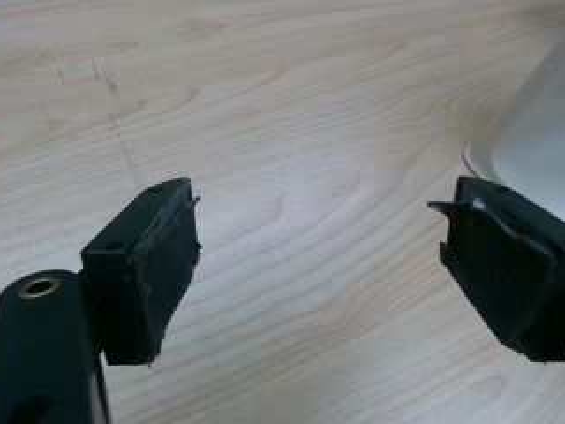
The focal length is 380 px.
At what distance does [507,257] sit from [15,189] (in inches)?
8.60

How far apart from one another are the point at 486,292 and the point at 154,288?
0.248 ft

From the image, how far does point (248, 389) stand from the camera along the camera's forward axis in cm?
16.0

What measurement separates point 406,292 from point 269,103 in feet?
0.48

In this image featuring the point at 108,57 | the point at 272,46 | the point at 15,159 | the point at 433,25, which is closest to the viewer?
the point at 15,159

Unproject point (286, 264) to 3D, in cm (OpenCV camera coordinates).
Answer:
(0.2, 2.6, 19.3)

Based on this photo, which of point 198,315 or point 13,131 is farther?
point 13,131

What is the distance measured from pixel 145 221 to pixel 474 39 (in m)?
0.35

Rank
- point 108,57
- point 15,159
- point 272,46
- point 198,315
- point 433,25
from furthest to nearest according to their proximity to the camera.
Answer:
point 433,25 → point 272,46 → point 108,57 → point 15,159 → point 198,315

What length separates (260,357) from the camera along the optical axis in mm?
168

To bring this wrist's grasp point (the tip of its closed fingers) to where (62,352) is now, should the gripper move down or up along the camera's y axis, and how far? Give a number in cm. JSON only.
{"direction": "down", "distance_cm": 2.5}

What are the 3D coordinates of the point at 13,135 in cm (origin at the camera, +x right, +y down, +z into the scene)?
(-14.8, -4.2, 21.5)

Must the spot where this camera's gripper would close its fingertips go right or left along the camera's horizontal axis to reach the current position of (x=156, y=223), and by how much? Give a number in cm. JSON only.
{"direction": "left", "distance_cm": 3.6}

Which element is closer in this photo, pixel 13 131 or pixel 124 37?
pixel 13 131

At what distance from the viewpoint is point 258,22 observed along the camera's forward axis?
0.991 ft

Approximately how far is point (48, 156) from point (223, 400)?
15.7 centimetres

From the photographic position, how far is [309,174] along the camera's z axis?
0.23m

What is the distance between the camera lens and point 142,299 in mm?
76

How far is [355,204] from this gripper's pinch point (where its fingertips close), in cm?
11.6

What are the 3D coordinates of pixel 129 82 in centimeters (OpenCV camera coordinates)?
(-9.7, -8.3, 24.8)

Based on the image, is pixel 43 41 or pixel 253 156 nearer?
pixel 253 156

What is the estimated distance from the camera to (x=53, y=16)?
273 millimetres

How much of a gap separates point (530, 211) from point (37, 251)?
19.6 cm

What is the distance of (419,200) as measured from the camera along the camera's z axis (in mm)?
225

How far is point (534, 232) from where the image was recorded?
0.08m

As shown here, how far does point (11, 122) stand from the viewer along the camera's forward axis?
0.22 meters

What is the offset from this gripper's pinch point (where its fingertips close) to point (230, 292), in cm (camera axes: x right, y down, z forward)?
(-3.3, 4.2, 7.5)
